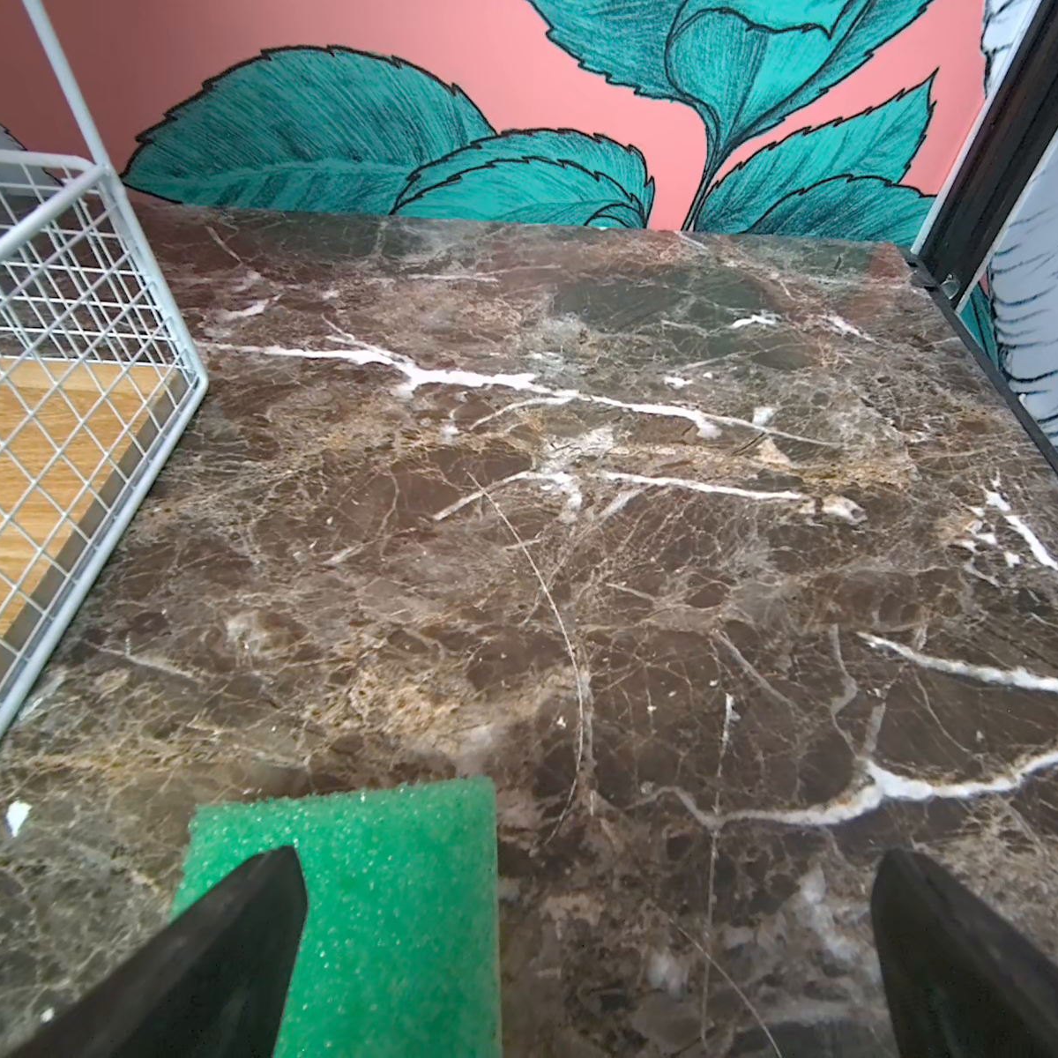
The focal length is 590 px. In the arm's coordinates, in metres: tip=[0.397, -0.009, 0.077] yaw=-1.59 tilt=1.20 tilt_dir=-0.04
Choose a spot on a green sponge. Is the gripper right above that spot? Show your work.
Green sponge: at (392, 986)
Going straight down, the gripper lands at: (566, 963)
Error right in the picture ~ -0.037 m
Error up in the picture ~ -0.008 m
Picture right, in the arm's axes = (cos(yaw), sin(yaw)) = (cos(-1.59), sin(-1.59)) = (-0.019, -1.000)
Picture up, in the arm's axes = (-sin(yaw), cos(yaw)) = (1.000, -0.019)
Move = error right * picture right + error up * picture up = -0.037 * (-0.019, -1.000) + (-0.008) * (1.000, -0.019) = (-0.007, 0.037) m
Goal = tip + move = (0.397, -0.009) + (-0.007, 0.037) = (0.390, 0.028) m
Distance to move = sqrt((-0.007)**2 + 0.037**2) = 0.038 m
Lined up (within 0.02 m)? 0.038 >= 0.02, so no
